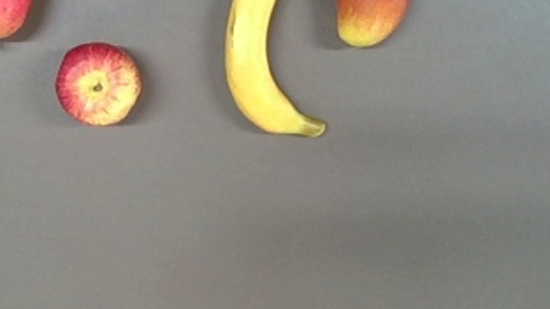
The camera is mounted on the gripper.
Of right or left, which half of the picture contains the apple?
left

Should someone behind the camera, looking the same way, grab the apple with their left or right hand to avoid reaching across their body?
left

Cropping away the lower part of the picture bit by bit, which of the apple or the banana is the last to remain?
the banana

